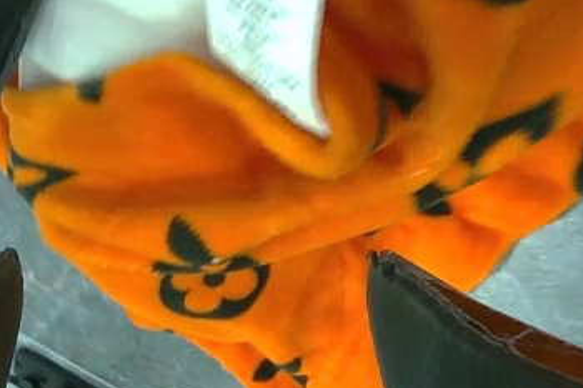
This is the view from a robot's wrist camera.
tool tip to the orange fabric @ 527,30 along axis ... 7.0 centimeters
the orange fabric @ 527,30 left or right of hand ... right
